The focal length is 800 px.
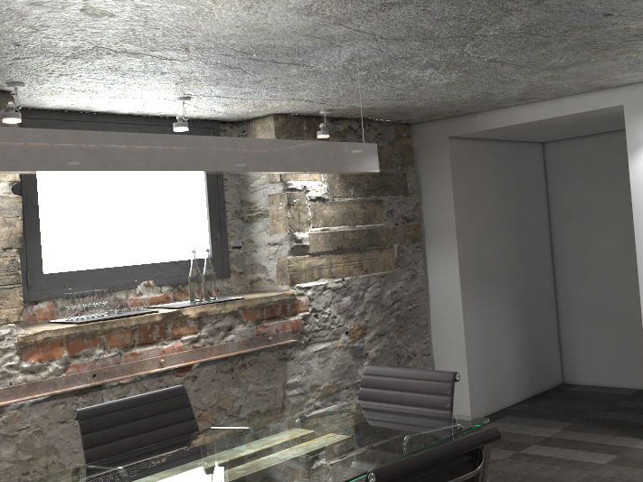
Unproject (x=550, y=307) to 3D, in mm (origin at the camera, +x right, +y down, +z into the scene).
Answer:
(1879, 550, 6521)

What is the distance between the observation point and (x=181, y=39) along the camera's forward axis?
292 cm

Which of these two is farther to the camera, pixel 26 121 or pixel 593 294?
pixel 593 294

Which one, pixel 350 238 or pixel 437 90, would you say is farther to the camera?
pixel 350 238

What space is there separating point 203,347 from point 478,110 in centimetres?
245

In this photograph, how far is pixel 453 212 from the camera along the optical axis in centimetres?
562

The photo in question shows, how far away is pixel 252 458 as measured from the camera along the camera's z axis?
261 cm

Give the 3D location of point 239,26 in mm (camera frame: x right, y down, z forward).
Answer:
(-288, -751, 2801)

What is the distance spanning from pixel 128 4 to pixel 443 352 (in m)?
3.93

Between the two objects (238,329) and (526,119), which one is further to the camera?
(526,119)

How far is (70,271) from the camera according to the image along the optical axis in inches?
167

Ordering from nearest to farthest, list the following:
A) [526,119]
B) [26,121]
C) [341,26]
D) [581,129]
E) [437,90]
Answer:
[341,26], [26,121], [437,90], [526,119], [581,129]

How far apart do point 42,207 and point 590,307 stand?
168 inches

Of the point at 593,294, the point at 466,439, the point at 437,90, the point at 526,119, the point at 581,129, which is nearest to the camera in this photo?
the point at 466,439

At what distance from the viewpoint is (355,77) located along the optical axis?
3.88 m

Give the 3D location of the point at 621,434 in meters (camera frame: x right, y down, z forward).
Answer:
(1.88, 1.21, 4.98)

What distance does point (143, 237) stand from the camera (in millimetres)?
4591

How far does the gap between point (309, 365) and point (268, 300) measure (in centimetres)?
53

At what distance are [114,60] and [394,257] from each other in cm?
284

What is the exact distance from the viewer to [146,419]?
3.15m

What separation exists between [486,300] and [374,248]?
40.9 inches

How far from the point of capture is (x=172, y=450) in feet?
9.17

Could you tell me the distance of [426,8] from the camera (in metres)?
2.71
